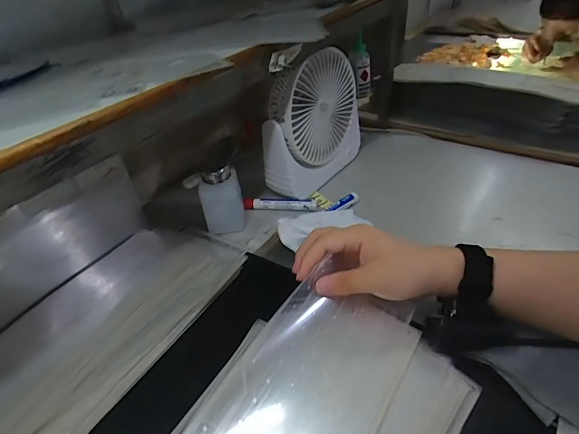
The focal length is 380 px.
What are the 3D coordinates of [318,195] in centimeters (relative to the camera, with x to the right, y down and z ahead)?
(4.8, -3.4, 60.9)

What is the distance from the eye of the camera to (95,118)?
26.9 centimetres

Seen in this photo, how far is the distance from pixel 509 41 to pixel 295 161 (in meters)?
1.445

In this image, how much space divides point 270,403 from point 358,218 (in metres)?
0.314

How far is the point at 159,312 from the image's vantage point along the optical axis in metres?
0.418

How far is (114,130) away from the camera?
28.5 cm

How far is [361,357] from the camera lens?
0.340 meters

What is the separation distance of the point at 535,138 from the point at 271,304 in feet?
1.846

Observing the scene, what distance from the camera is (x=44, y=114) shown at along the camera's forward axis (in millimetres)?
272

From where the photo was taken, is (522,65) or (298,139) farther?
(522,65)

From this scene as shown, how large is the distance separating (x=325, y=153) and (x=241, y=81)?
242mm

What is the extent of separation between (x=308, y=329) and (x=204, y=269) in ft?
0.593

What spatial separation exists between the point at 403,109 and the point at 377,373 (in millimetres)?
620

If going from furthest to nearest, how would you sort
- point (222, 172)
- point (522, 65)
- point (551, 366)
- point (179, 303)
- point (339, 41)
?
point (522, 65), point (339, 41), point (222, 172), point (179, 303), point (551, 366)

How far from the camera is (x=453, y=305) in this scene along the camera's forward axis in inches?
13.84

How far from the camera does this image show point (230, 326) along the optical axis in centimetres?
60.7

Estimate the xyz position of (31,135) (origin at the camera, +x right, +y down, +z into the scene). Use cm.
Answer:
(-17.0, -5.4, 24.7)

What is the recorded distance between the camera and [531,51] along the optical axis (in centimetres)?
117.4

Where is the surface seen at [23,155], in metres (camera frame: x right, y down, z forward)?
(-0.170, -0.040, 0.240)

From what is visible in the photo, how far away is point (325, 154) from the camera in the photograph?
1.954ft

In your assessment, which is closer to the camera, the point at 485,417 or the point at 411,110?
the point at 485,417

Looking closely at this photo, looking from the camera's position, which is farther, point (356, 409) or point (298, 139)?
point (298, 139)

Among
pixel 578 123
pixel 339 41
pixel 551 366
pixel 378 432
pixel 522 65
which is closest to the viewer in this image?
pixel 378 432
